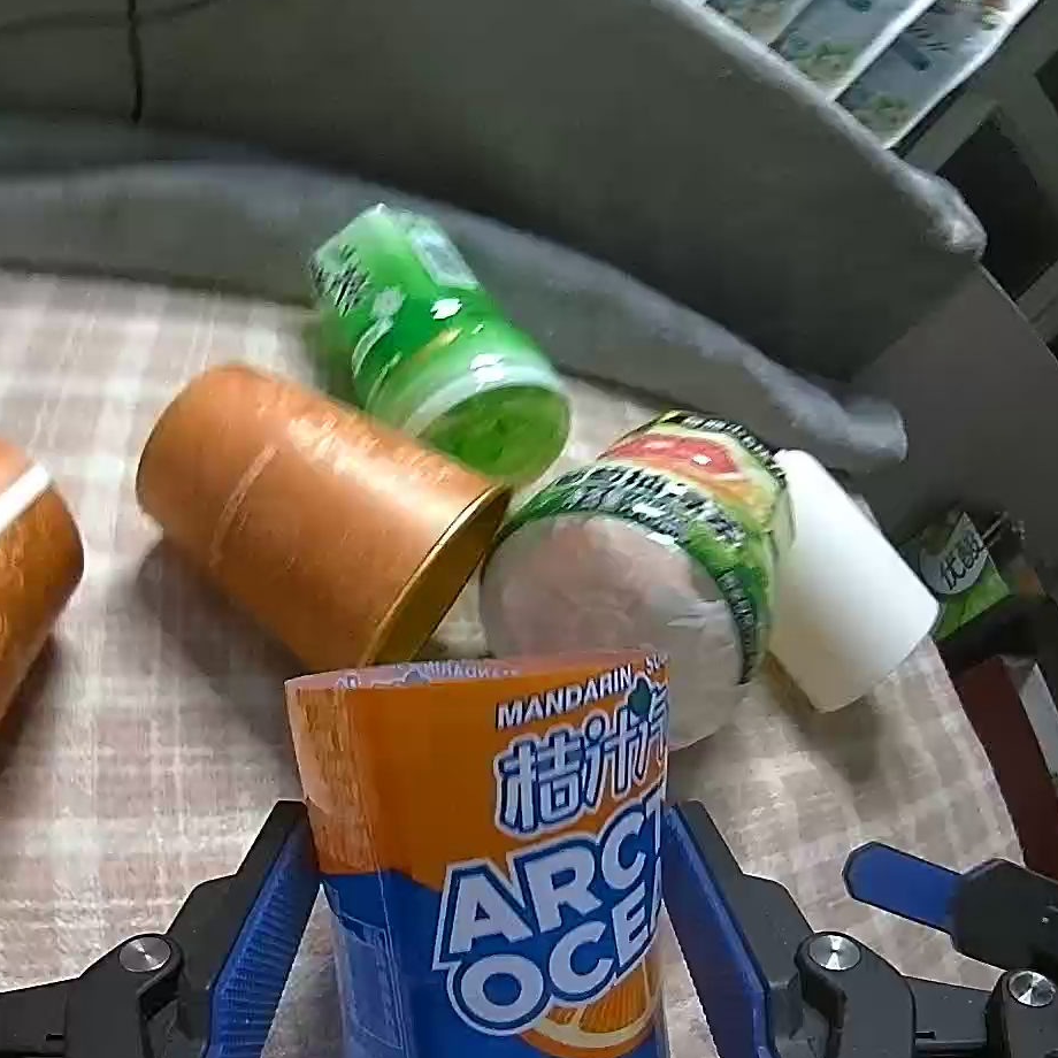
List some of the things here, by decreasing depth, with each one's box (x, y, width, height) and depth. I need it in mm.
- white cylinder: [770, 451, 168, 260], 255 mm
- green plastic bottle: [310, 205, 260, 279], 216 mm
- round container with green label: [481, 412, 309, 337], 168 mm
- orange paper cup: [136, 366, 372, 304], 150 mm

